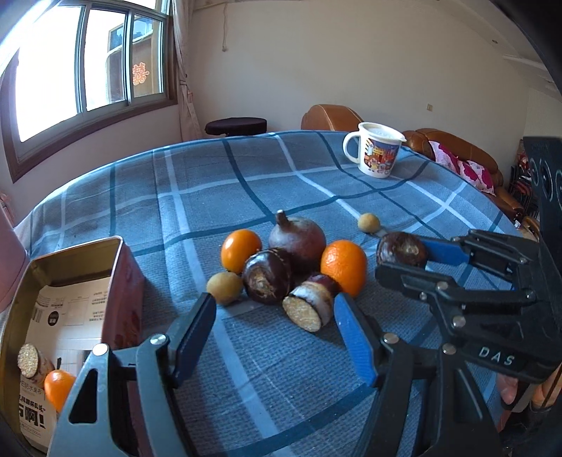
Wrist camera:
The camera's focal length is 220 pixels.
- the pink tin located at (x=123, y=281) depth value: 129 millimeters.
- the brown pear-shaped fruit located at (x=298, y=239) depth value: 170 millimeters.
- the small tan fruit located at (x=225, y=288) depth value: 154 millimeters.
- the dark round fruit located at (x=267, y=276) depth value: 153 millimeters.
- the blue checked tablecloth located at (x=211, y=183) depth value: 306 millimeters.
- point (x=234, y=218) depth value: 257 millimeters.
